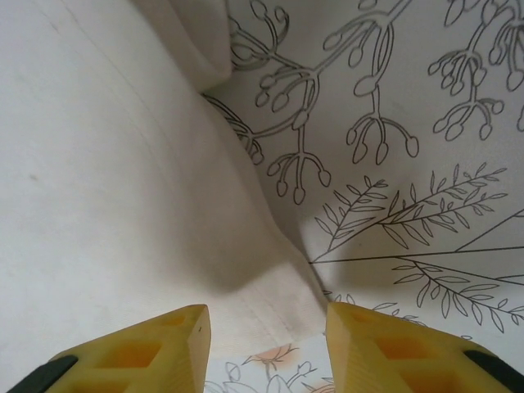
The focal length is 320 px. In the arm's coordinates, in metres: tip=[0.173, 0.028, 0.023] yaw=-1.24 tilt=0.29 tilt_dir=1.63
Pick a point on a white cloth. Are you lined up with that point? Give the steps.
White cloth: pixel (135, 217)
Spot straight below the gripper: (279, 289)
Error right in the picture ~ -0.051 m
Error up in the picture ~ 0.022 m
Picture right, in the arm's axes = (cos(yaw), sin(yaw)) = (cos(-1.24), sin(-1.24)) = (0.325, -0.946)
Picture up, in the arm's axes = (-sin(yaw), cos(yaw)) = (0.946, 0.325)
Move = error right * picture right + error up * picture up = -0.051 * (0.325, -0.946) + 0.022 * (0.946, 0.325) = (0.004, 0.055) m
Target = tip + move = (0.173, 0.028) + (0.004, 0.055) = (0.177, 0.083) m
Length of the move = sqrt(0.004**2 + 0.055**2) = 0.055 m
Lined up (within 0.02 m)? 0.055 >= 0.02, so no
